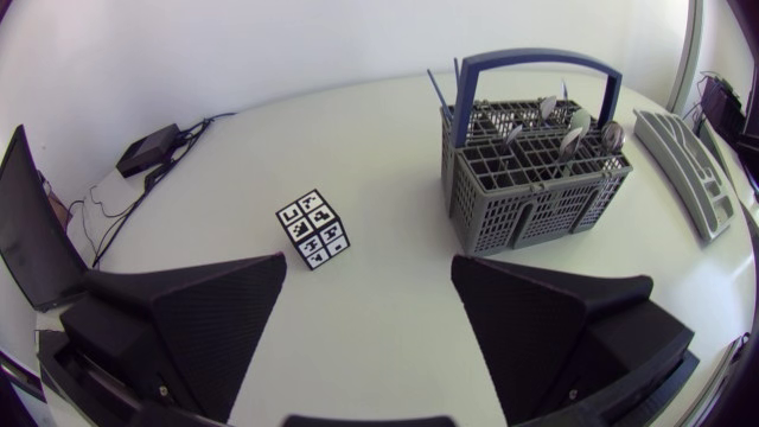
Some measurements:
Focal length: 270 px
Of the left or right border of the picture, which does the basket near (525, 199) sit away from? Left
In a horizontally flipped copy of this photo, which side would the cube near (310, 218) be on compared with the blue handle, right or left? Right
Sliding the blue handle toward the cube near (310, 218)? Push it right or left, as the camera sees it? Left
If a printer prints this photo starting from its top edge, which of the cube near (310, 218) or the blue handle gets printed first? The blue handle
